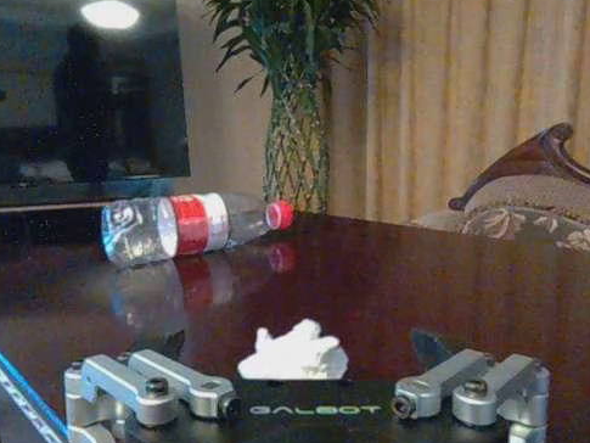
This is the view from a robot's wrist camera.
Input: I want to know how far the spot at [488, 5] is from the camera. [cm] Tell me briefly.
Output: Estimated at 209 cm.
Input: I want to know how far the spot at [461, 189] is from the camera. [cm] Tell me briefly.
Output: Estimated at 232 cm.
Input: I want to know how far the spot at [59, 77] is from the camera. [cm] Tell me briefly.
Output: Estimated at 214 cm.
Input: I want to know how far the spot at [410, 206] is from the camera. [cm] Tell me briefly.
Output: Estimated at 250 cm.
